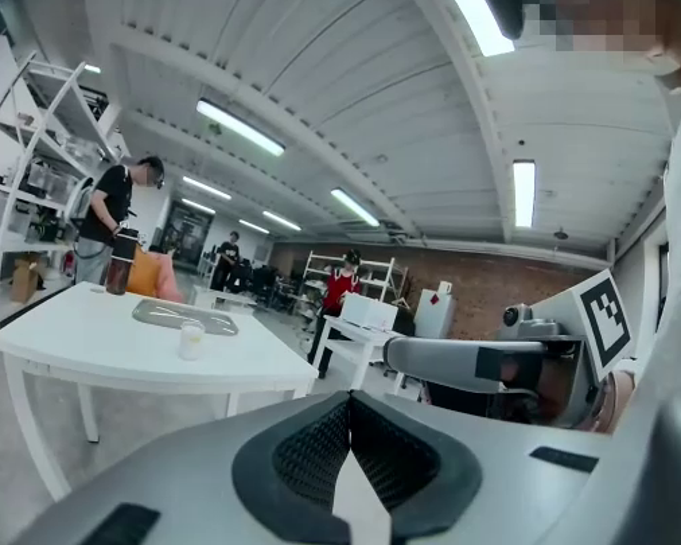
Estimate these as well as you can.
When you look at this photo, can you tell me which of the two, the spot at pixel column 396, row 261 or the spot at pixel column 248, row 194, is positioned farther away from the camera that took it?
the spot at pixel column 248, row 194
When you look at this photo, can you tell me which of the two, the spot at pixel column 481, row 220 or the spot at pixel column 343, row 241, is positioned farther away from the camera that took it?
the spot at pixel column 343, row 241
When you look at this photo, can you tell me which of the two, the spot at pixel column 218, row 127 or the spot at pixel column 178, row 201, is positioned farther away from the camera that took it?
the spot at pixel column 178, row 201
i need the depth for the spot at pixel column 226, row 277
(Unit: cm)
442 centimeters
